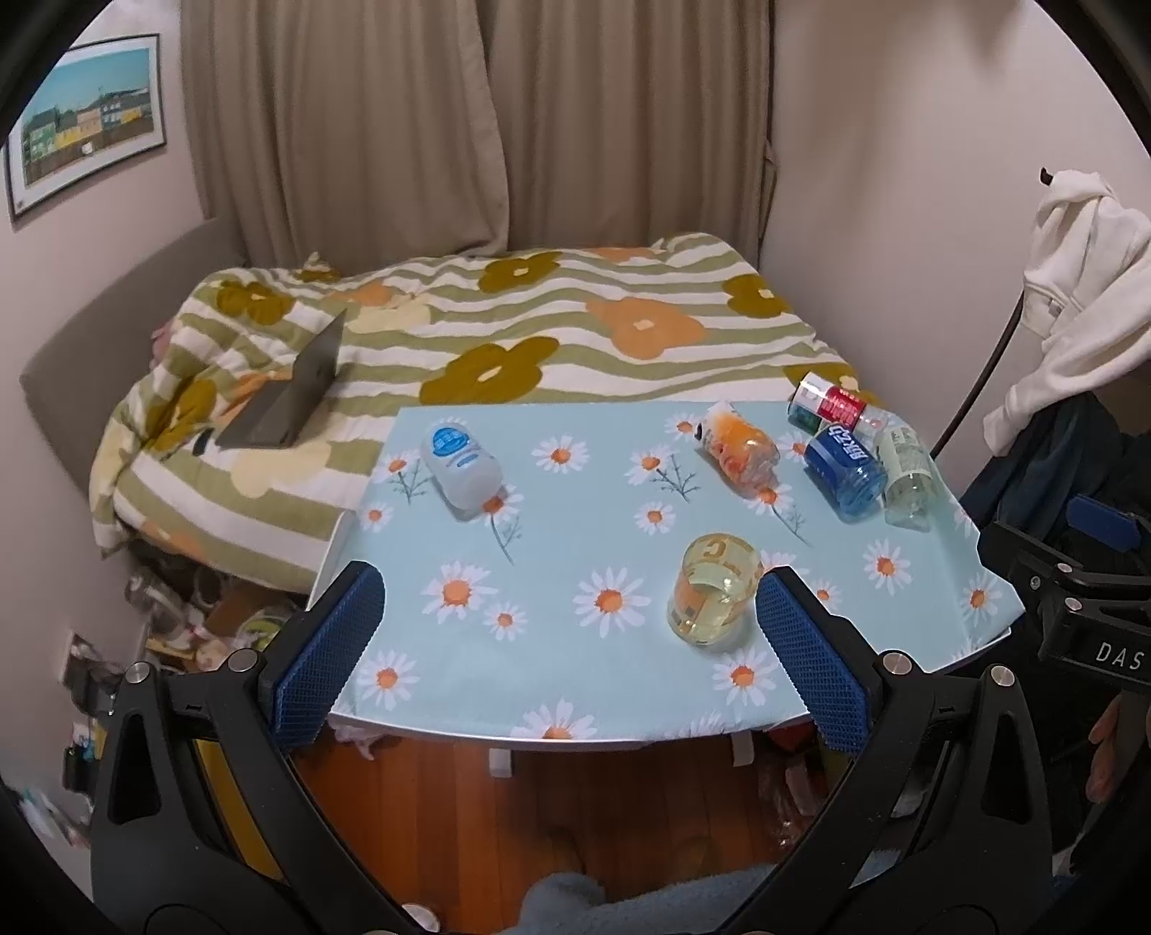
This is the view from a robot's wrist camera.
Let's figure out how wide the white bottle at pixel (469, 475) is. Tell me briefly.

5.5 centimetres, roughly.

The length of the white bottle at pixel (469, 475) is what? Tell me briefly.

Best guess, 9.0 centimetres.

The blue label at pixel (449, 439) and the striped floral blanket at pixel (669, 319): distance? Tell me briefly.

Straight line: 81.7 centimetres.

